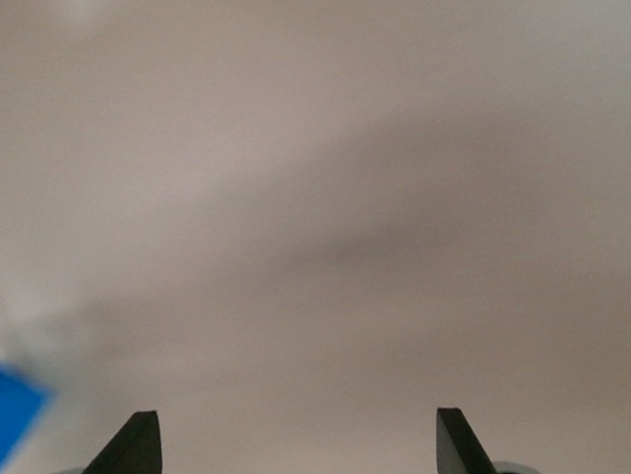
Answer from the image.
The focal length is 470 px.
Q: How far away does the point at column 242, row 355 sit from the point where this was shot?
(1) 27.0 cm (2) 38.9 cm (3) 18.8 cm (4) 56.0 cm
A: 4
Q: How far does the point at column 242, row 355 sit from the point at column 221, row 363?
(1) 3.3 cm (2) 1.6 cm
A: 1
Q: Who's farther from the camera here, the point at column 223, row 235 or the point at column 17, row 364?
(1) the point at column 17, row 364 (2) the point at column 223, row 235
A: 1
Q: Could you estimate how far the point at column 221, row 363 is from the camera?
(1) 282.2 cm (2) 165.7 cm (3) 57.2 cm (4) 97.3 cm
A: 3
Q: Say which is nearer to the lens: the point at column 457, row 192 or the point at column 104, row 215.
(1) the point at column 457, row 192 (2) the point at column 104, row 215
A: 1
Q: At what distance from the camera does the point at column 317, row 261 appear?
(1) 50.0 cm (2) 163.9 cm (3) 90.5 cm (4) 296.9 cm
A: 1
